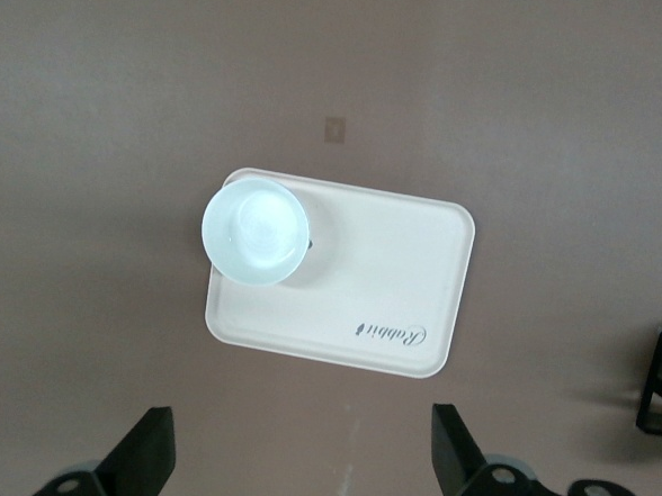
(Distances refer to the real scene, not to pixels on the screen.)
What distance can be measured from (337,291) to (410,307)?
0.304ft

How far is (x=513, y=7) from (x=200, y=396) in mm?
607

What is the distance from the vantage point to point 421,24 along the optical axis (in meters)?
0.496

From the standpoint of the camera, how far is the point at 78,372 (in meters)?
0.576

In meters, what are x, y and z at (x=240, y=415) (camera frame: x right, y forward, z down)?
(-0.119, 0.572, 0.221)

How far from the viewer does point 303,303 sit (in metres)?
0.546

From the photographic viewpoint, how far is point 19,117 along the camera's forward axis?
535 millimetres

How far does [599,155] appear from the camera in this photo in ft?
1.658

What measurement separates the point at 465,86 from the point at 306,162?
0.204m

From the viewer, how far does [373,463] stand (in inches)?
22.53

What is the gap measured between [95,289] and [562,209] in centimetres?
59.0

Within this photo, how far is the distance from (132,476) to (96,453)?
0.585 metres

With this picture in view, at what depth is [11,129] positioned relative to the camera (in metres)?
0.538

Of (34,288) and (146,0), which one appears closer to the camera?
(146,0)

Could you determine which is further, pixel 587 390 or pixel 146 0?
pixel 587 390

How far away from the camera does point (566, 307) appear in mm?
532

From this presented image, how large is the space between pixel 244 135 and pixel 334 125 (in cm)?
10.9

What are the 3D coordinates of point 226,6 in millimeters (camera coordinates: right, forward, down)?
(-121, 505, -282)

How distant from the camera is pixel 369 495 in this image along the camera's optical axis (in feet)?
1.898

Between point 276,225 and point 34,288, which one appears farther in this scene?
point 34,288

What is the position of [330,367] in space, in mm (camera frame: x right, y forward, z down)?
(-1, 557, 153)
